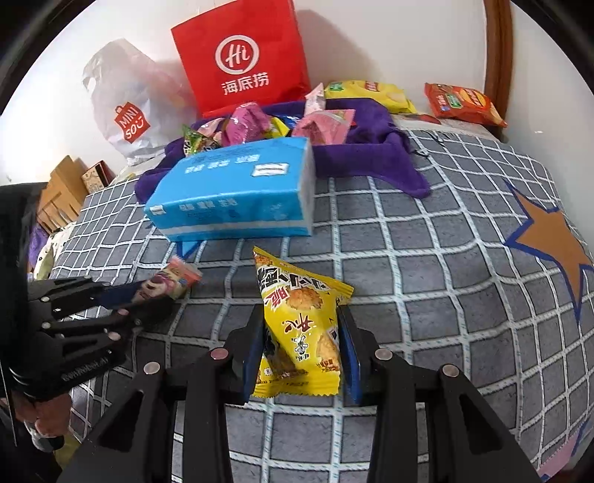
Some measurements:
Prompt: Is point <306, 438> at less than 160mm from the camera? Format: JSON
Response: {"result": true}

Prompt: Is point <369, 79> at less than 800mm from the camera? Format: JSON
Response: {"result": true}

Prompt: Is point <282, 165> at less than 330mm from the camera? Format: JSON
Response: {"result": true}

